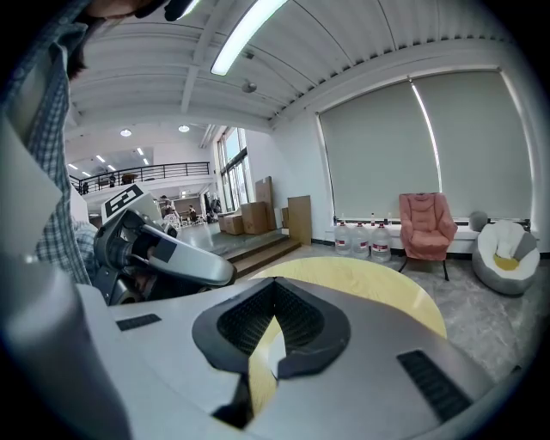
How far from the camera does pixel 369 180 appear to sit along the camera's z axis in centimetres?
166.4

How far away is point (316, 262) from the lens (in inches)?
19.93

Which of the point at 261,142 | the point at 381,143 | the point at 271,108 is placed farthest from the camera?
the point at 261,142

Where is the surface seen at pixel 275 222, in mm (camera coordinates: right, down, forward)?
(6, 150, 3056)

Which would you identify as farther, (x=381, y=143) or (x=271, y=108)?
(x=271, y=108)

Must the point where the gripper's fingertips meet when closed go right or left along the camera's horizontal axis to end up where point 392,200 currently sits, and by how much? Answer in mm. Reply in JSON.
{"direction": "right", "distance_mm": 1651}

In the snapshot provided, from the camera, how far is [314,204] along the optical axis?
2.396 meters

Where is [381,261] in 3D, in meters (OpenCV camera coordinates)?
(1.400, 0.603, 1.373)

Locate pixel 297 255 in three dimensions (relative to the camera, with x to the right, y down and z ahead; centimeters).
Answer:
(37.9, 67.0, 211.2)

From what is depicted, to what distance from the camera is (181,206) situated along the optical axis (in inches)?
252.67

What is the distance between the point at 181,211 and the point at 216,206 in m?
2.245

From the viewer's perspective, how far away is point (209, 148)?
22.442 ft

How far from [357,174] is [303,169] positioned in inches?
39.38

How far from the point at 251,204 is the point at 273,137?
66.46 inches

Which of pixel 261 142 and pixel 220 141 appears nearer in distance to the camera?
pixel 261 142

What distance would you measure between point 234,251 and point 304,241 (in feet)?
4.507

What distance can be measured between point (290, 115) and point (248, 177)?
9.059ft

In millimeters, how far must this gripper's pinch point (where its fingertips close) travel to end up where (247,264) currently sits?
1948

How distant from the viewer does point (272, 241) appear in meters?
2.476

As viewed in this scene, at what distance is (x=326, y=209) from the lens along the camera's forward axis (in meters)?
2.230

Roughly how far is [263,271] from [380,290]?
401mm

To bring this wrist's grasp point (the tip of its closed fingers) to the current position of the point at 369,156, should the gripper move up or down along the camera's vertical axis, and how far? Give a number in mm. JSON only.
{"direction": "up", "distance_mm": 931}

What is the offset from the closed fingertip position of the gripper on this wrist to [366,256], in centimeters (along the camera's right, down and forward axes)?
(132.3, 53.5, 150.0)

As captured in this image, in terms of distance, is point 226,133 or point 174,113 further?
point 226,133

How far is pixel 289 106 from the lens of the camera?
2.193 metres

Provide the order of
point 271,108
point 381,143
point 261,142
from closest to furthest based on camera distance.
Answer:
1. point 381,143
2. point 271,108
3. point 261,142

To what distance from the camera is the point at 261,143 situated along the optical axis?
10.440ft
